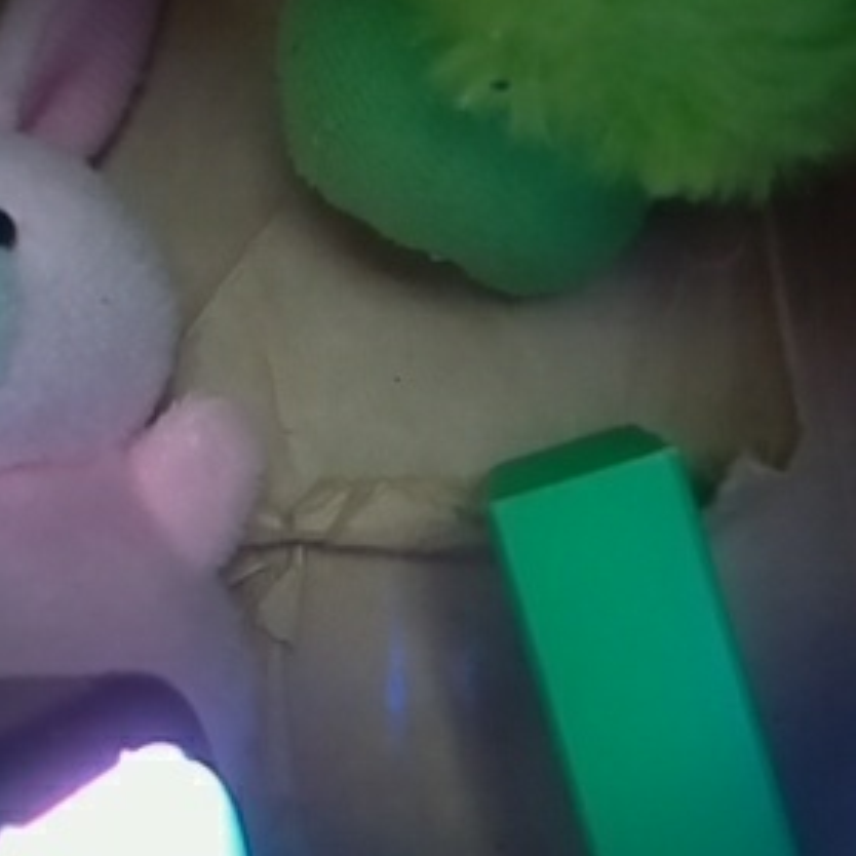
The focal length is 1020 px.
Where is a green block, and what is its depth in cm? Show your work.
Position in the image: (595, 518)
Edge pixels: (579, 812), (765, 756)
Size in pixels = √((765 − 579)² + (812 − 756)²) = 194 px
True size ≈ 1.5 cm
Distance = focal length × true size ÷ size in pixels = 1020 × 1.5 ÷ 194 = 7.9 cm
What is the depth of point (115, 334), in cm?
8.9
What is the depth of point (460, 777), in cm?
11.2
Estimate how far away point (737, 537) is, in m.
0.115
